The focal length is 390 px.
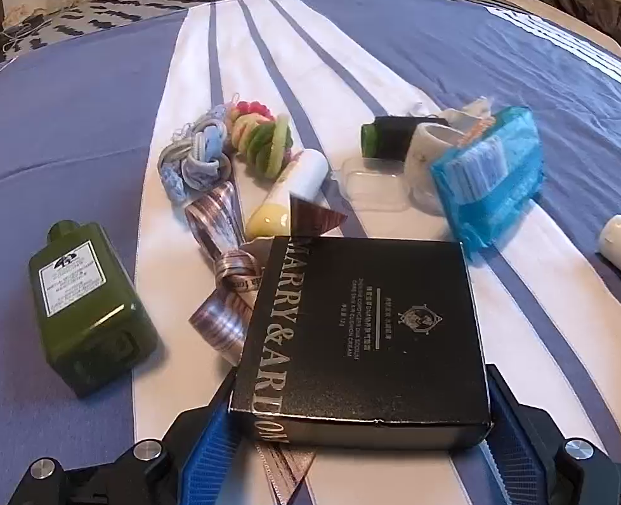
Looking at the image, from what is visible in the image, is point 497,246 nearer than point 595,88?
Yes

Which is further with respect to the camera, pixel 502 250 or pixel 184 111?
pixel 184 111

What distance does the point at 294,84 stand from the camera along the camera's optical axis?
0.968 feet

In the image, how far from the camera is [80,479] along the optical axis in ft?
0.220

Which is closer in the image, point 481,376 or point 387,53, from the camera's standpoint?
point 481,376

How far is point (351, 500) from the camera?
9.5 cm

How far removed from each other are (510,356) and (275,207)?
0.358ft

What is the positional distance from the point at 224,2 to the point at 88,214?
62.1 centimetres

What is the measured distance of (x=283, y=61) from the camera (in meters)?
0.338

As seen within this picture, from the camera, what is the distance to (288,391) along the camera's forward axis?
0.100m

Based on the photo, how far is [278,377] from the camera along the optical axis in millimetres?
103

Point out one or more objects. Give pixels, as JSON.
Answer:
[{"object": "bed", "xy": [15, 131]}]

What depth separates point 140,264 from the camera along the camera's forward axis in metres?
0.163

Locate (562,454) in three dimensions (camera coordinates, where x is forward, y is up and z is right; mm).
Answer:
(60, -42, 51)

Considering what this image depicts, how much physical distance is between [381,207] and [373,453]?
0.379 feet

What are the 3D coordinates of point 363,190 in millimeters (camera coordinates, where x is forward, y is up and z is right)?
(194, 32, 26)

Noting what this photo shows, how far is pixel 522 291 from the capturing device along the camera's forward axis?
143 millimetres

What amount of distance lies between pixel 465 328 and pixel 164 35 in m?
0.543
